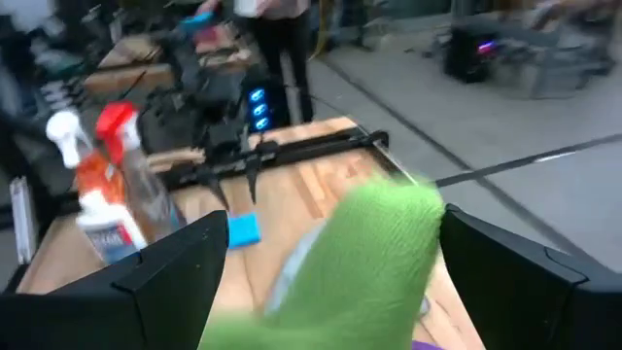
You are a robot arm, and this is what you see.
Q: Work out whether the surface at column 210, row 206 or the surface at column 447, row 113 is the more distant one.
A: It's the surface at column 447, row 113.
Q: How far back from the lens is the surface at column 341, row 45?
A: Roughly 5.02 meters from the viewpoint.
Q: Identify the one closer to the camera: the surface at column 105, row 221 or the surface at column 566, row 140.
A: The closer one is the surface at column 105, row 221.
